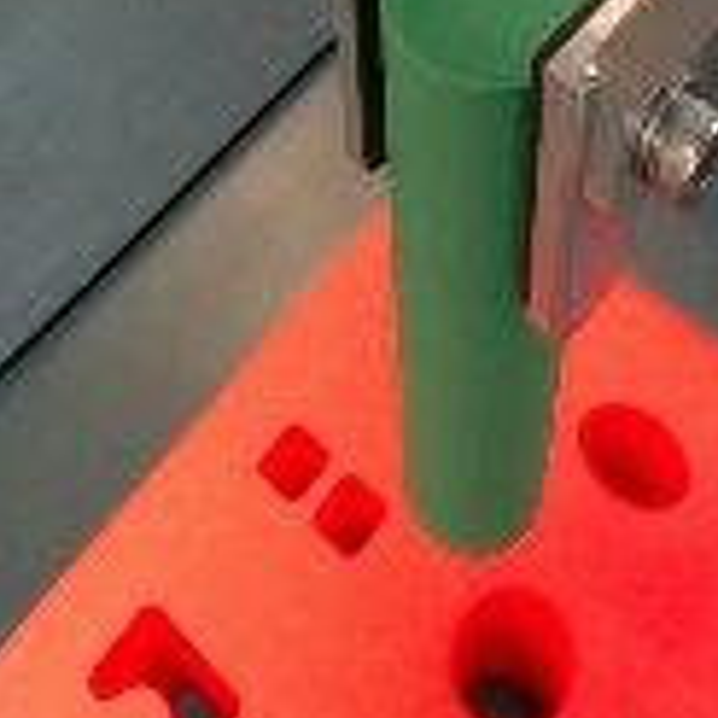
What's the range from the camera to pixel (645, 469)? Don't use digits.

thirty-one centimetres

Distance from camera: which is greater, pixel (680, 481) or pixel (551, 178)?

pixel (680, 481)

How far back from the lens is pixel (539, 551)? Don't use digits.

twenty-eight centimetres

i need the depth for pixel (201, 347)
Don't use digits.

thirty-nine centimetres

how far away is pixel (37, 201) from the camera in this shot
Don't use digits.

forty centimetres

